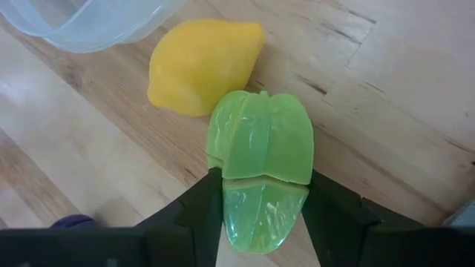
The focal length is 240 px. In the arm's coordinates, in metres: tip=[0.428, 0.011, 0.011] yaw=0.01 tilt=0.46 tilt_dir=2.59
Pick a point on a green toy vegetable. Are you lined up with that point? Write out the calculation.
Green toy vegetable: pixel (260, 148)
Spot straight below the gripper: (262, 175)
Offset right in the picture ≈ 0.005 m
Offset up in the picture ≈ 0.016 m
Picture right, in the arm's axes = (cos(yaw), sin(yaw)) = (cos(0.01), sin(0.01)) = (1.000, 0.010)
Picture up, in the arm's axes = (-sin(yaw), cos(yaw)) = (-0.010, 1.000)
Move = offset right × picture right + offset up × picture up = 0.005 × (1.000, 0.010) + 0.016 × (-0.010, 1.000) = (0.005, 0.016) m
Target = tip + move = (0.428, 0.011) + (0.005, 0.016) = (0.433, 0.027) m
Length of the move = √(0.005² + 0.016²) = 0.017 m
Lined up (within 0.02 m)? 0.017 < 0.02, so yes
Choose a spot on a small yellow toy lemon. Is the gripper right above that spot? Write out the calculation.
Small yellow toy lemon: pixel (206, 51)
Spot straight below the gripper: (262, 175)
Offset right in the picture ≈ -0.020 m
Offset up in the picture ≈ 0.054 m
Picture right, in the arm's axes = (cos(yaw), sin(yaw)) = (cos(0.01), sin(0.01)) = (1.000, 0.010)
Picture up, in the arm's axes = (-sin(yaw), cos(yaw)) = (-0.010, 1.000)
Move = offset right × picture right + offset up × picture up = -0.020 × (1.000, 0.010) + 0.054 × (-0.010, 1.000) = (-0.021, 0.054) m
Target = tip + move = (0.428, 0.011) + (-0.021, 0.054) = (0.407, 0.065) m
Length of the move = √((-0.021)² + 0.054²) = 0.058 m
Lined up (within 0.02 m)? 0.058 ≥ 0.02, so no
